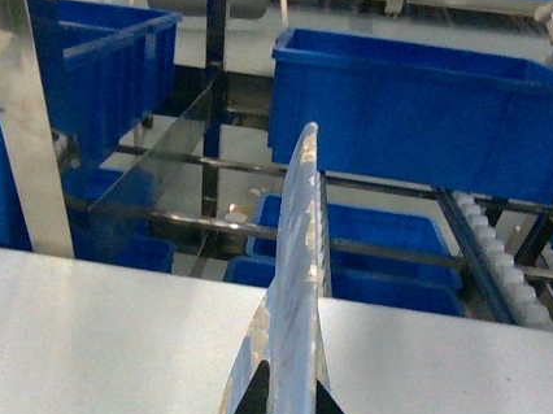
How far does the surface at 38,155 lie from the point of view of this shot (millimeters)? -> 372 mm
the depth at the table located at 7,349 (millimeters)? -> 347 mm
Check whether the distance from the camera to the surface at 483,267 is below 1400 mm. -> yes
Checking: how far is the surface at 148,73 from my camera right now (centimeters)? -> 89.8 cm
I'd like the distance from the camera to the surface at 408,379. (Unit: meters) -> 0.367 m
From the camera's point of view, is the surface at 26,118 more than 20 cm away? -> yes
